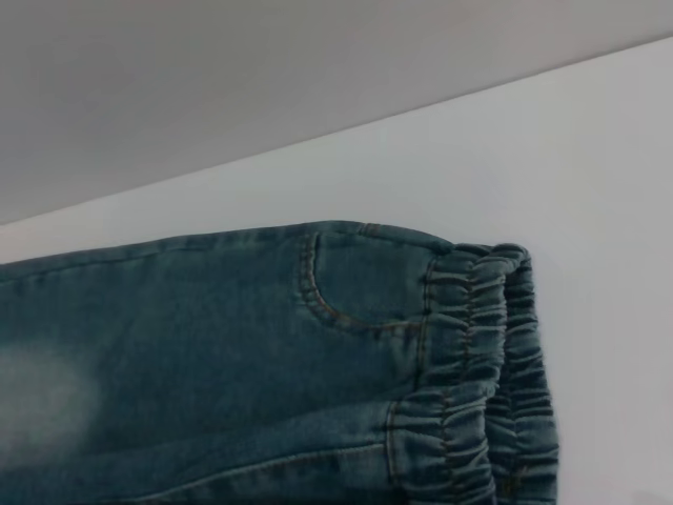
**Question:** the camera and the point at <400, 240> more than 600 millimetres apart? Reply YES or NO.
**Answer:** NO

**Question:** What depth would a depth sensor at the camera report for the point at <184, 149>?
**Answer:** The range from the camera to the point at <184, 149> is 466 millimetres.

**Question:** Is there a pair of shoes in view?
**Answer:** No, there are no shoes in view.

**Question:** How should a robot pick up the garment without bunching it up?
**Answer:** Pinch the fabric gently at two spread-out points along an edge and lift slowly so that it stays flat.

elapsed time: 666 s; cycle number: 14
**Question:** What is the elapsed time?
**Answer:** 666 s

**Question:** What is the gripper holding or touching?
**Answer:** No gripper is visible in the photo, and nothing can be seen being held.

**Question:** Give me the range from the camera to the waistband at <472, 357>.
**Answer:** The distance from the camera to the waistband at <472, 357> is 302 millimetres.

